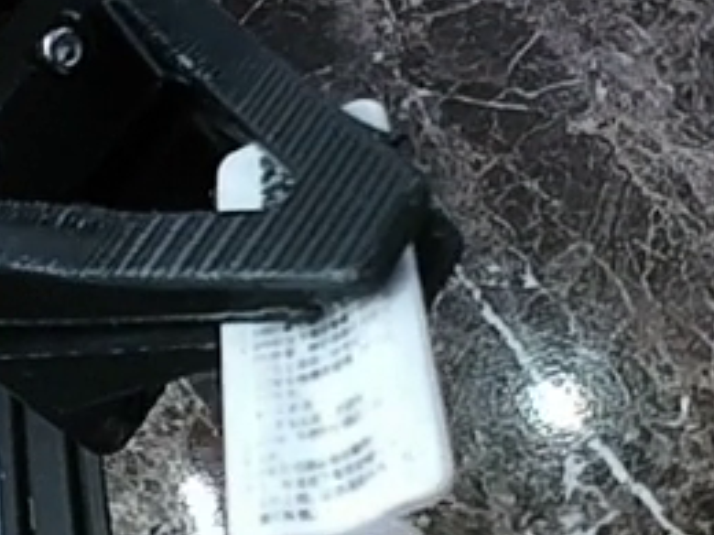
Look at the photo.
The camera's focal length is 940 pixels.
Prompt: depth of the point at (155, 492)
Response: Roughly 41.8 cm

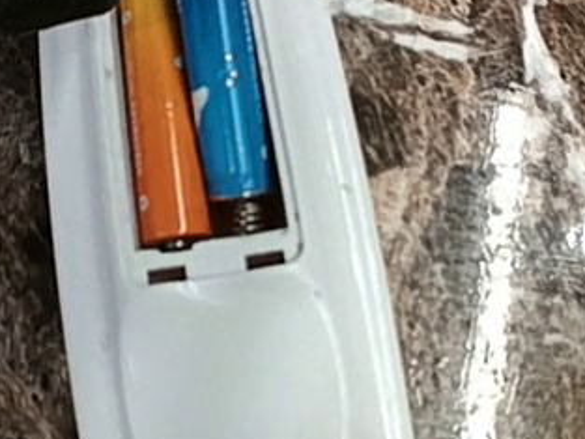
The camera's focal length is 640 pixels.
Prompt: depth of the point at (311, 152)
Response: Roughly 9.2 cm

